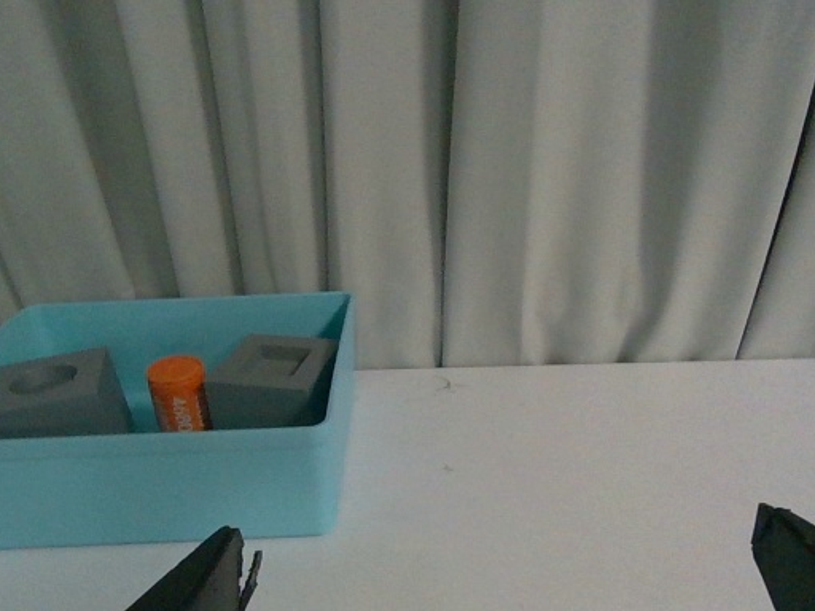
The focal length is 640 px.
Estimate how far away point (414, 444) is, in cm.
57.5
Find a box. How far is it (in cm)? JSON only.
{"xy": [27, 508], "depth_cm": 44.2}
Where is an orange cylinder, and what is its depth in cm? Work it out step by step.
Location: (175, 377)
Edges: (152, 397), (204, 391)
Apparent size = sqrt((204 - 152)^2 + (397 - 391)^2) = 52 px
Actual size ≈ 4.2 cm
Distance from the camera = focal length * actual size / apparent size = 640 * 4.2 / 52 = 51.7 cm
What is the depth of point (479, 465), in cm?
54.9
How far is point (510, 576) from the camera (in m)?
0.44
